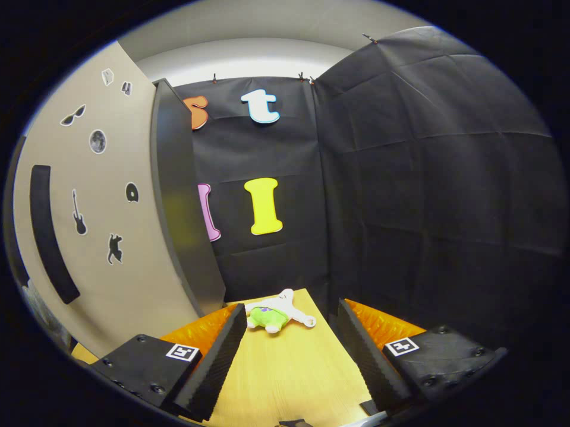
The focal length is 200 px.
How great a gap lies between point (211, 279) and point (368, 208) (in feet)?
2.200

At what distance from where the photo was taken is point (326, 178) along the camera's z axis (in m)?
0.941

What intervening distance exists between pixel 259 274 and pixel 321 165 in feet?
2.345

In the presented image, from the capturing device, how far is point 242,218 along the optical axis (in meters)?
0.876

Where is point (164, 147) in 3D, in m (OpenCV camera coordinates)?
(-0.297, -0.187, 0.378)

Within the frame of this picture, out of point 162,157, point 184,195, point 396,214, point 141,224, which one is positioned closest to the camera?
point 141,224

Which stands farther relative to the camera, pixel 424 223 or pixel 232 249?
pixel 232 249

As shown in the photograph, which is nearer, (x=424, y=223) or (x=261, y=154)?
(x=424, y=223)

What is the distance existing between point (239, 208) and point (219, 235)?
175mm

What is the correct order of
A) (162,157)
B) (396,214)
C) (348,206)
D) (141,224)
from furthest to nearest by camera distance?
1. (348,206)
2. (396,214)
3. (162,157)
4. (141,224)

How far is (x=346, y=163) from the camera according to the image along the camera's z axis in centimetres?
79.9

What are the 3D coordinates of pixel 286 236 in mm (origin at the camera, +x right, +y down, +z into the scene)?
(6, 127, 938)

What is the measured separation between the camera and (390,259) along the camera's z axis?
2.120ft

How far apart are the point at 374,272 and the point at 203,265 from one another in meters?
0.676

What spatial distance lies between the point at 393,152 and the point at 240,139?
674 mm

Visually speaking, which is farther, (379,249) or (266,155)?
(266,155)

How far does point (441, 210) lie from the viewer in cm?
44.3

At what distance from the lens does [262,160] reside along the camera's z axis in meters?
0.875

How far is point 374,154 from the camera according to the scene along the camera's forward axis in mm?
657

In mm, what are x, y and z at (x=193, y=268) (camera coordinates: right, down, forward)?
(-246, 166, 450)

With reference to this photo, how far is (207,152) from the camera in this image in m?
0.801

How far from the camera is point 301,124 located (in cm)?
90.4

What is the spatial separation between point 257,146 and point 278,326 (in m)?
0.853
